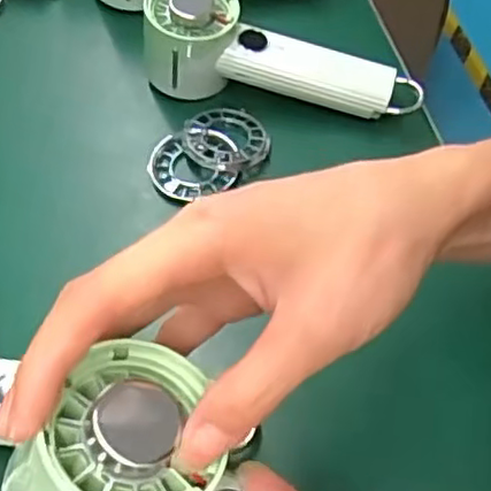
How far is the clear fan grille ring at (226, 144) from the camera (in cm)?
48.9
